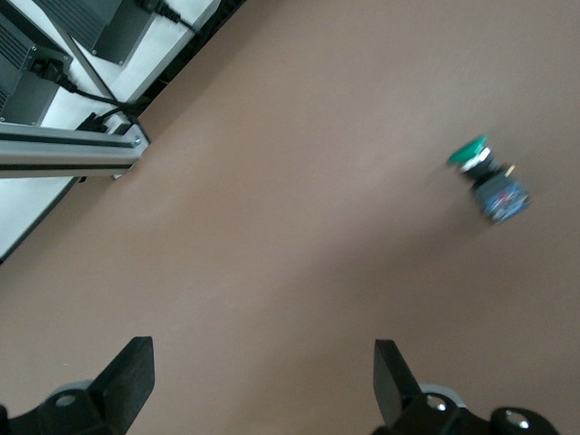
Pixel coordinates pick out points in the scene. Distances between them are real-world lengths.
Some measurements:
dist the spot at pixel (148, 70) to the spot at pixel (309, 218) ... 275 mm.
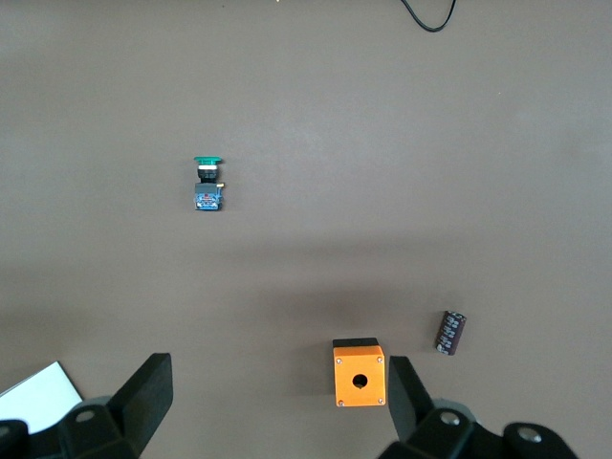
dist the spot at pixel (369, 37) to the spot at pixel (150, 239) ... 448 mm.
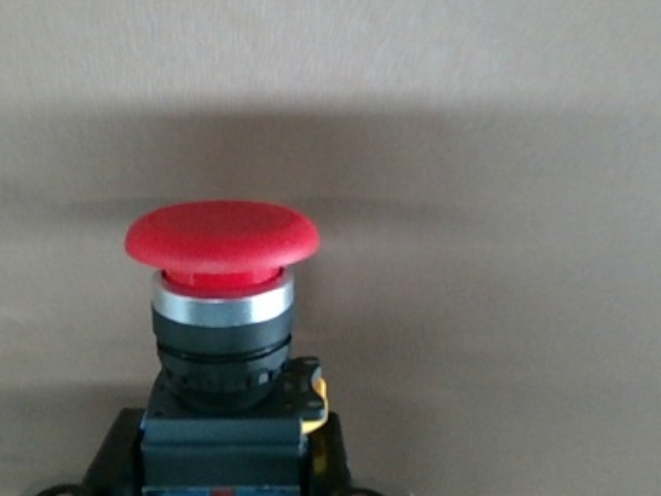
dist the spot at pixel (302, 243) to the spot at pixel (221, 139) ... 44 mm.
